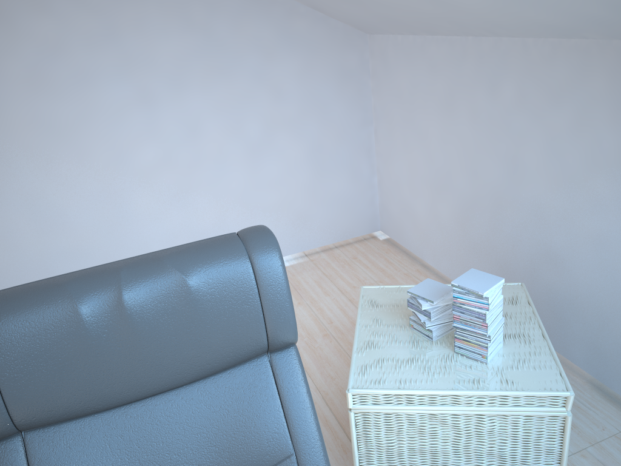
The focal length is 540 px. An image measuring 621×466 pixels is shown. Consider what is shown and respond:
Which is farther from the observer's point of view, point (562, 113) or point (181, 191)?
point (181, 191)

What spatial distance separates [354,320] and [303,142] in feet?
4.32

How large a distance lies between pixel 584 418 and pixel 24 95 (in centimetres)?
328

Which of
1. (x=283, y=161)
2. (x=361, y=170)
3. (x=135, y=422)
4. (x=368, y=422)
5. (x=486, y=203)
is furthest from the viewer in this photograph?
(x=361, y=170)

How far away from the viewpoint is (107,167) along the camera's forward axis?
333 centimetres

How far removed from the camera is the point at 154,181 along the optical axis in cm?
346

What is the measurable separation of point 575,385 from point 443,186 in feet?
4.30

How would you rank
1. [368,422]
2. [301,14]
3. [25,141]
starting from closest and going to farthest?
[368,422] < [25,141] < [301,14]

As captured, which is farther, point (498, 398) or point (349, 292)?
point (349, 292)

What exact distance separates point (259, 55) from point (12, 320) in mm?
2692

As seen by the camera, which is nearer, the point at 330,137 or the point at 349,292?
the point at 349,292

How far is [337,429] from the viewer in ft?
7.87

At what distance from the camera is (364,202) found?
410 cm

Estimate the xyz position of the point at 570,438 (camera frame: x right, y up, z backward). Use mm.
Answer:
(1067, -843, -2202)

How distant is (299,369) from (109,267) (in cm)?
51

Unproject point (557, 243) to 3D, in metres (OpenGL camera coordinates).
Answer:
(1.13, -0.05, -2.47)

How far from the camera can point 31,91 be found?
3045mm

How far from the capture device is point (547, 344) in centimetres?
198

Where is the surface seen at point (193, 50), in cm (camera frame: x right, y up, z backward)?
(-71, 111, -329)

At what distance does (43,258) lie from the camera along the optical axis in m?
3.37

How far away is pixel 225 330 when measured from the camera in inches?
49.2

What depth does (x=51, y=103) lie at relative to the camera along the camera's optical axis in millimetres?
3101

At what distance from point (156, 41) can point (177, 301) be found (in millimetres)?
2450
